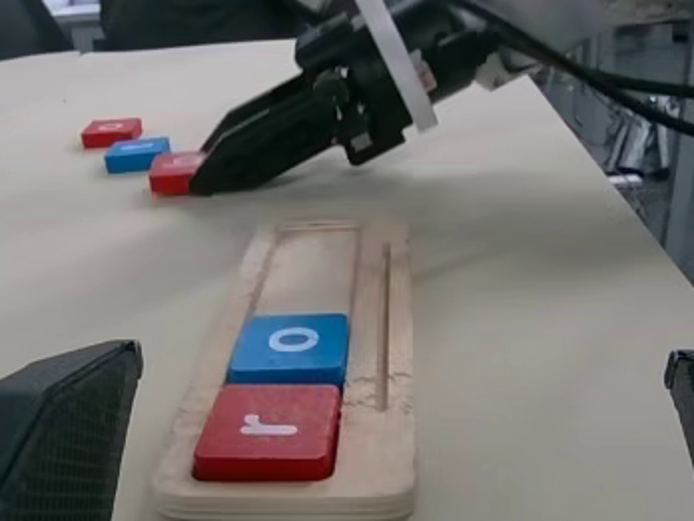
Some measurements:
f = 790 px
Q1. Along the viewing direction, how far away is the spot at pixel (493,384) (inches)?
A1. 8.7 in.

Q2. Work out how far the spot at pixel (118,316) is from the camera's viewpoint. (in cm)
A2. 27.4 cm.

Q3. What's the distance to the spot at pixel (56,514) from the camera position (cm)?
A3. 7.2 cm.

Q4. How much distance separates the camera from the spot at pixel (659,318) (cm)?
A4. 25.0 cm.

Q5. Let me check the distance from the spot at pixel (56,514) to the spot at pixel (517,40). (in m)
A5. 0.289 m.

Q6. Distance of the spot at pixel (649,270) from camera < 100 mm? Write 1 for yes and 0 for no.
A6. 0

